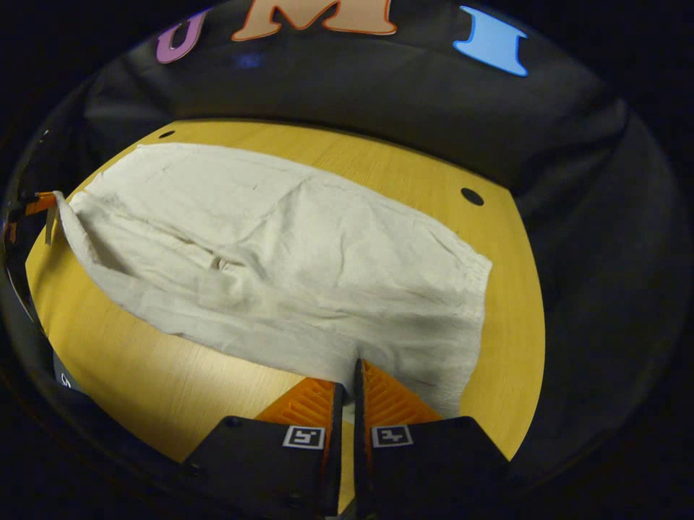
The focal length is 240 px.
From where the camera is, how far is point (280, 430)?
0.06m

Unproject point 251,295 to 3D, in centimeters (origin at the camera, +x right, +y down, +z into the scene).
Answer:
(-9.1, 3.9, 20.6)

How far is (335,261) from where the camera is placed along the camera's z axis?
0.802 feet

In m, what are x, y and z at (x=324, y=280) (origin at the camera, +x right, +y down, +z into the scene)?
(-0.023, 0.023, 0.229)

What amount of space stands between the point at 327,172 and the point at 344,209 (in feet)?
0.32

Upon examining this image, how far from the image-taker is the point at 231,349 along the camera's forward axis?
0.583 feet

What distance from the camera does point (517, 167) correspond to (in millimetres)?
413

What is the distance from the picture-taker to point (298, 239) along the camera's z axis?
0.26 m

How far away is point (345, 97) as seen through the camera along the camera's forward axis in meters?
0.39

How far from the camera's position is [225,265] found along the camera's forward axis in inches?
8.66

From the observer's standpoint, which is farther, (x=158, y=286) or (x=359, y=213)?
(x=359, y=213)

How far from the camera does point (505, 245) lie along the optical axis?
0.34 m

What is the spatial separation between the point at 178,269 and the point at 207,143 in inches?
14.60

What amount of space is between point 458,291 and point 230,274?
25.2 centimetres

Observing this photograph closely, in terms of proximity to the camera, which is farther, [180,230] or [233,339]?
[180,230]

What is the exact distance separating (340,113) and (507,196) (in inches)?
18.45
